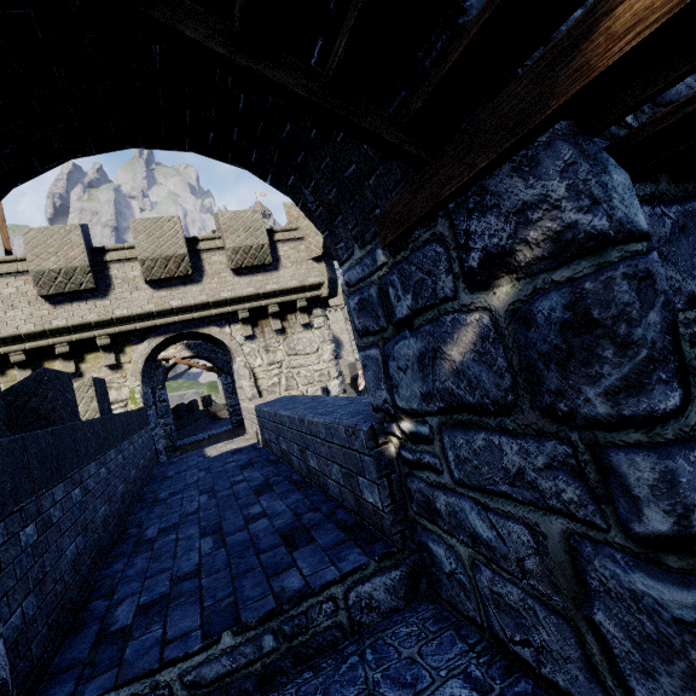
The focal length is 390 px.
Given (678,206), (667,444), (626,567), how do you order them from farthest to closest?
(678,206) → (626,567) → (667,444)

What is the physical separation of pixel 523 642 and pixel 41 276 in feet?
41.3

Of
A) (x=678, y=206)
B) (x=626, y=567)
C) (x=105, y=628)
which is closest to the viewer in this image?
(x=626, y=567)

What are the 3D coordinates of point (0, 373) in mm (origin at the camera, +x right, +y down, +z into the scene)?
(-9307, 679, 10405)

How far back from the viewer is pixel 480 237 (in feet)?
6.11

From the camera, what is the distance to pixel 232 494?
6166 mm

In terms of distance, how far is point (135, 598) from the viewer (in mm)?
3605

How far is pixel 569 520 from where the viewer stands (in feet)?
5.84

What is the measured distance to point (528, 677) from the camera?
2.36 meters

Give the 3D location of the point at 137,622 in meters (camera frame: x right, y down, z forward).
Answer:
(-1.70, 2.22, 3.21)

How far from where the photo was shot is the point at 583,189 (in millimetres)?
1440

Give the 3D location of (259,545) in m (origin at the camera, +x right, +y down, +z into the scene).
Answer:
(-0.91, 2.01, 4.03)

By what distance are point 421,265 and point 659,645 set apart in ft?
6.54

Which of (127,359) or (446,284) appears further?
(127,359)

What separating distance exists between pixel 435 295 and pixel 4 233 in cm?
1404

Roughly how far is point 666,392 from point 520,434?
2.14ft

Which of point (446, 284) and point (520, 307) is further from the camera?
point (446, 284)

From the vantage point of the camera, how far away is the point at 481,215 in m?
1.82

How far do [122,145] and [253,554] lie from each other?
3.78m

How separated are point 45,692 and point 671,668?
11.7 feet

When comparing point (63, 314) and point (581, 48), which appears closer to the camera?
point (581, 48)

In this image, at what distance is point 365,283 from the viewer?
3.07 metres

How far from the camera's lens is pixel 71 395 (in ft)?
23.3
